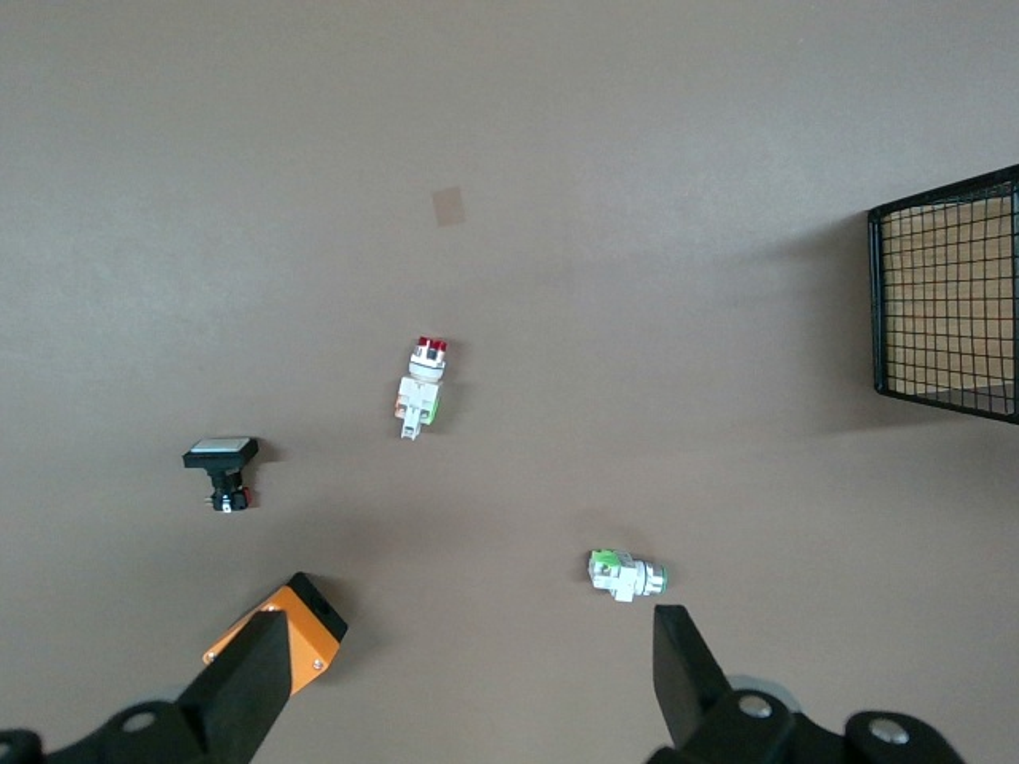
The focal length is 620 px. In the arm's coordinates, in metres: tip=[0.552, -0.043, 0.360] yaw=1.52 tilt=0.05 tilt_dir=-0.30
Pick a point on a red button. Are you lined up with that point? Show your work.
Red button: at (425, 363)
Spot straight below the gripper: (507, 403)
Offset right in the image ≈ -0.064 m
Offset up in the image ≈ 0.039 m
Image right, in the arm's axes = (cos(yaw), sin(yaw)) = (cos(1.52), sin(1.52)) = (0.051, 0.999)
Image up, in the arm's axes = (-sin(yaw), cos(yaw)) = (-0.999, 0.051)
Move = offset right × image right + offset up × image up = -0.064 × (0.051, 0.999) + 0.039 × (-0.999, 0.051) = (-0.042, -0.062) m
Target = tip + move = (0.552, -0.043) + (-0.042, -0.062) = (0.510, -0.105) m
Length of the move = √((-0.042)² + (-0.062)²) = 0.075 m
Lined up (within 0.02 m)? 0.075 ≥ 0.02, so no
